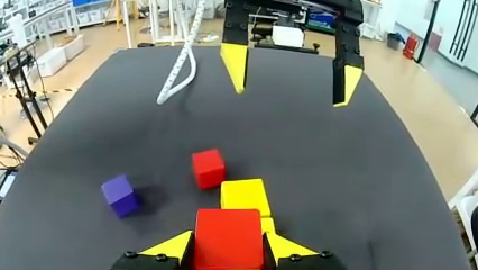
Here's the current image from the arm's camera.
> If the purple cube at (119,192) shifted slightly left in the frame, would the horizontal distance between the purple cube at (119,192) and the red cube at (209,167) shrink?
No
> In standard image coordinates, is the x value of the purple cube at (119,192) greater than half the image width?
No
